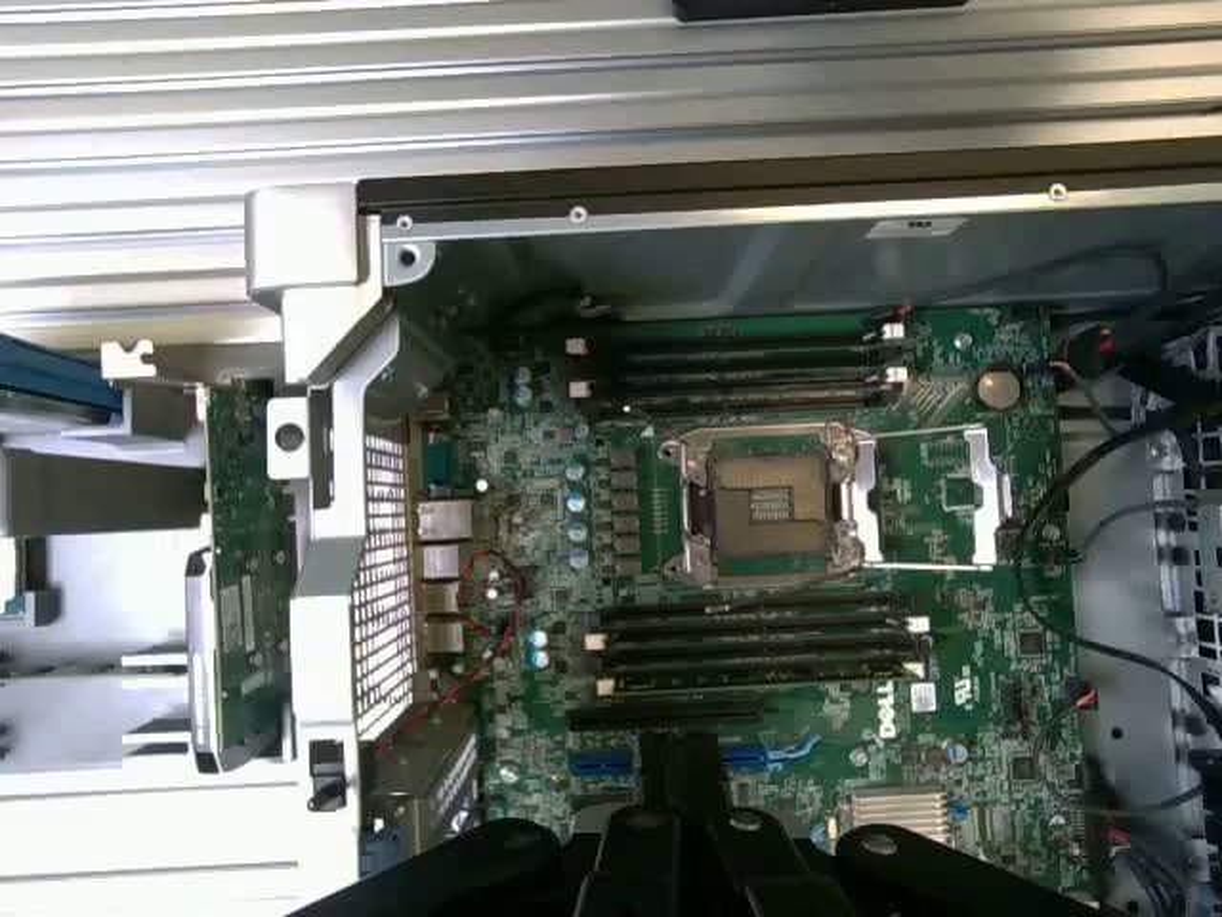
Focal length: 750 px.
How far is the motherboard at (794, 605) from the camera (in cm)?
35.5
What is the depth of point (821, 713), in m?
0.355
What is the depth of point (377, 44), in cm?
39.6
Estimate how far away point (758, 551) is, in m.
0.357
